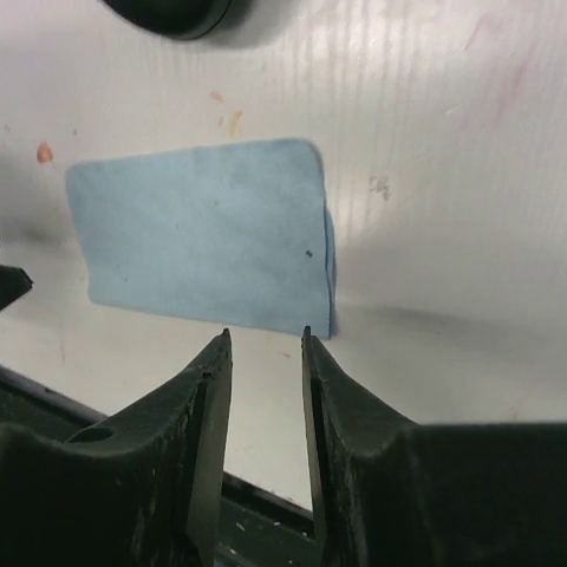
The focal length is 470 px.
How far are the fingers' ends from the light-blue cloth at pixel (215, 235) in cm? A rough figure will do.
7

